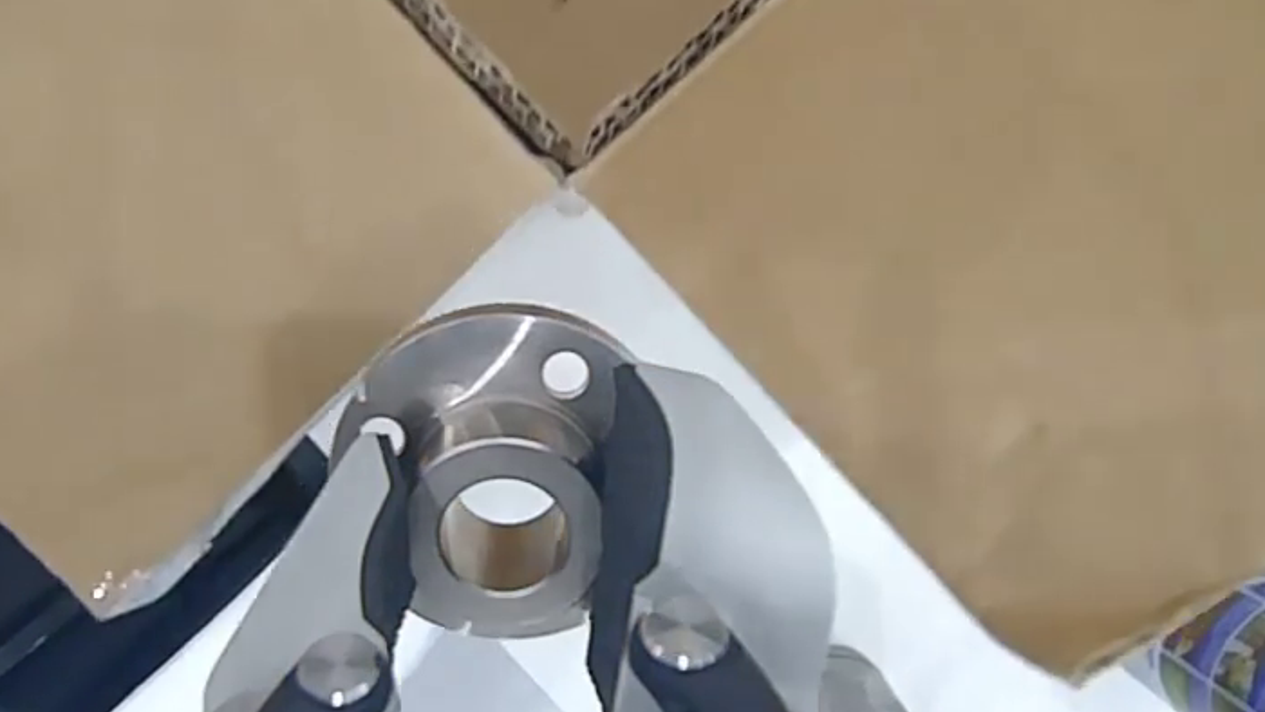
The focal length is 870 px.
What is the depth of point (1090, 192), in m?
0.13
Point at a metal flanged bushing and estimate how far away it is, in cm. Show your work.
Location: (492, 405)
Opposite edges: (450, 627), (493, 308)
Apparent size = sqrt((493 - 450)^2 + (627 - 308)^2) = 322 px
Physical size: about 5.0 cm
Distance = focal length * physical size / apparent size = 870 * 5.0 / 322 = 13.5 cm
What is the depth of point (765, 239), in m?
0.15
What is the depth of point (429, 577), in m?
0.13
